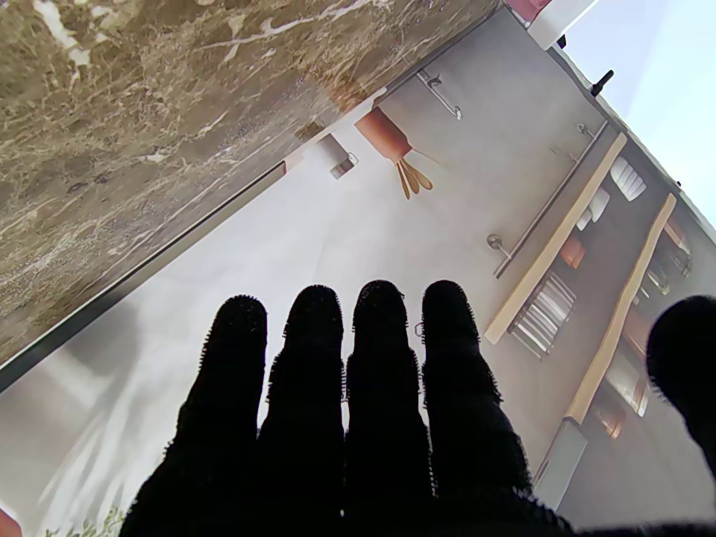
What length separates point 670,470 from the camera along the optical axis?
755mm

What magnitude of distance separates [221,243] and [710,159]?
6.171 ft

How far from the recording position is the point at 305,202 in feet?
2.177

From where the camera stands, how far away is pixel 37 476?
18.60 inches

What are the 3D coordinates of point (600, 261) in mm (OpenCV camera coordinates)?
(526, -16, 842)

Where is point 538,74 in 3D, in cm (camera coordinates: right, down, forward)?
(43.5, -46.8, 94.3)

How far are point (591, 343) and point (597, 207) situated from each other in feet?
1.046

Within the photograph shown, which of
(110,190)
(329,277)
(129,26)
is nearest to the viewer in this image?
(129,26)

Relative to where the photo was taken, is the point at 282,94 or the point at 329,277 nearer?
the point at 282,94

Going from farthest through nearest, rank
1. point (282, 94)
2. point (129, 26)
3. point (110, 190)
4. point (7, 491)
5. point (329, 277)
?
point (329, 277) > point (7, 491) > point (282, 94) > point (110, 190) > point (129, 26)

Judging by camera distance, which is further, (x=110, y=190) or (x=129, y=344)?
(x=129, y=344)

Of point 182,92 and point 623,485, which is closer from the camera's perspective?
point 182,92

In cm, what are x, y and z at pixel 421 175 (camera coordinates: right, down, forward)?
(11.9, -17.3, 75.3)

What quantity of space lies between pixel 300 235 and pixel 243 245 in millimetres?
86

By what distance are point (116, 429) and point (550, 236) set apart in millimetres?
791

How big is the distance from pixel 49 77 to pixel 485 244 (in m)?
0.682

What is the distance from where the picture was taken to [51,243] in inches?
11.85

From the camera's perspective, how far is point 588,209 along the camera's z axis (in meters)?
0.873

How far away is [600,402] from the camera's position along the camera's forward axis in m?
0.739

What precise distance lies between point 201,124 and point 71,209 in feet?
0.346

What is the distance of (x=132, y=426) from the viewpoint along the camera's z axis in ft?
1.691

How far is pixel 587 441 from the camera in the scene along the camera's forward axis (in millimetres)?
707

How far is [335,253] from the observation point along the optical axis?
0.658m
